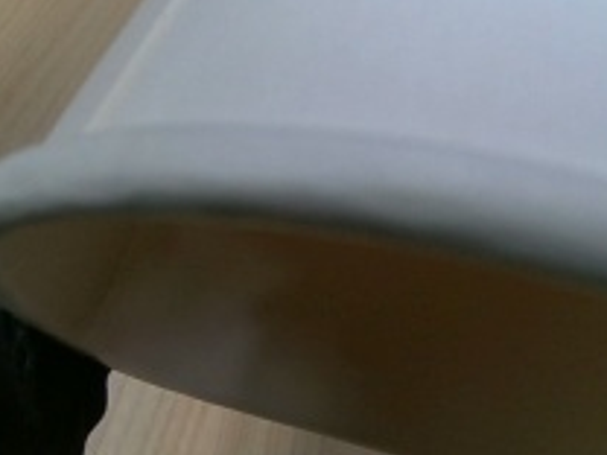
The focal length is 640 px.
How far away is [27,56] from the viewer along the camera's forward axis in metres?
0.27

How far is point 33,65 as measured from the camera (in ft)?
0.87

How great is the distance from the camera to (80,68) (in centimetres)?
27.2

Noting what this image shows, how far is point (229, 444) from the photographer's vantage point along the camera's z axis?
19.7 cm
